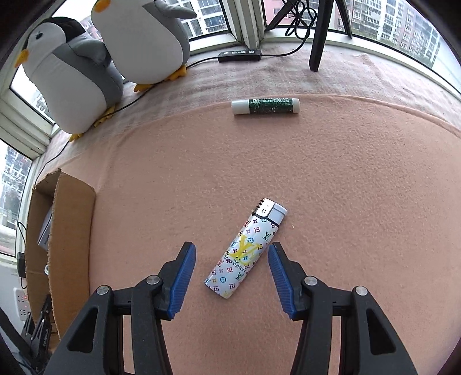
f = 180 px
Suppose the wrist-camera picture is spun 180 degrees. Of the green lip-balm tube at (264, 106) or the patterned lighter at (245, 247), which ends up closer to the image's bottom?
The green lip-balm tube
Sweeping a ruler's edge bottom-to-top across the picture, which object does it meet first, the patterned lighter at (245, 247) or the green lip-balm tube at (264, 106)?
The patterned lighter
